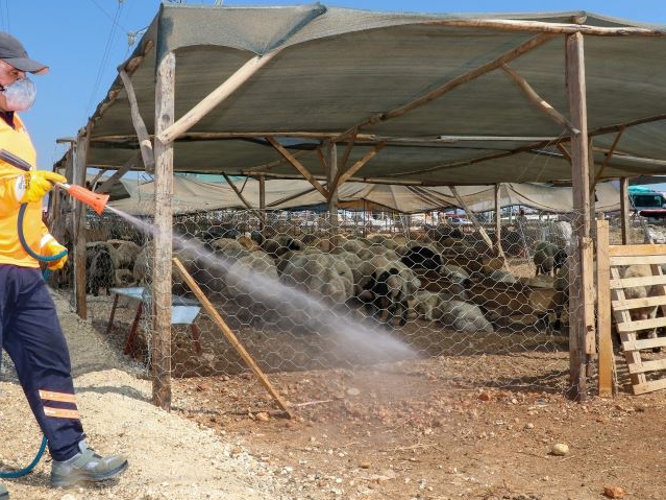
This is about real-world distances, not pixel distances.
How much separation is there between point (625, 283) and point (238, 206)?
57.8 ft

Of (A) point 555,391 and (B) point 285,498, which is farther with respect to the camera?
(A) point 555,391

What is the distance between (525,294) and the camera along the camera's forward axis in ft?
29.0

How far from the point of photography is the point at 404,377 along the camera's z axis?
5.94 metres

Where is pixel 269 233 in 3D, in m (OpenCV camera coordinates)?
(-1.36, -0.36, 14.49)

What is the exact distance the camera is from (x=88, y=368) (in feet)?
18.9

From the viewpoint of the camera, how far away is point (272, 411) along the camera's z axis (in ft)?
16.1

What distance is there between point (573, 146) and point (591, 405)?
2.04 meters

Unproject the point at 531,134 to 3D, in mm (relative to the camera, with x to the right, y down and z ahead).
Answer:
(2969, -1738, 10359)

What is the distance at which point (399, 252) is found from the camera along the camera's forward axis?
11.1 metres

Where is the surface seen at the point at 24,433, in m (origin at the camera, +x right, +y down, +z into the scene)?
(-1.83, 1.09, 3.95)

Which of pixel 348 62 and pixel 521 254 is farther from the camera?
pixel 521 254

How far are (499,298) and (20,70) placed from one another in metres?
7.29

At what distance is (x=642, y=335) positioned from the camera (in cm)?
699

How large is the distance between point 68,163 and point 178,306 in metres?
6.44

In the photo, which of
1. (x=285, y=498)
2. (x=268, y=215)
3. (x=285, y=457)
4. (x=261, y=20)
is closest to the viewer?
(x=285, y=498)

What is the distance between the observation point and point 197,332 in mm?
6612

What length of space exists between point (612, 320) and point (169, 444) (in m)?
4.91

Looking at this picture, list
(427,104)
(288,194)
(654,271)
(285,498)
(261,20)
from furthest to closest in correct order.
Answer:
(288,194) → (427,104) → (654,271) → (261,20) → (285,498)

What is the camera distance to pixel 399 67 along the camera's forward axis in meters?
6.76

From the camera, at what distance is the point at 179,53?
18.8ft

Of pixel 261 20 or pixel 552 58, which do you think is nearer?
pixel 261 20

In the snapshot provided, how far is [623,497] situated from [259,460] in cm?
196
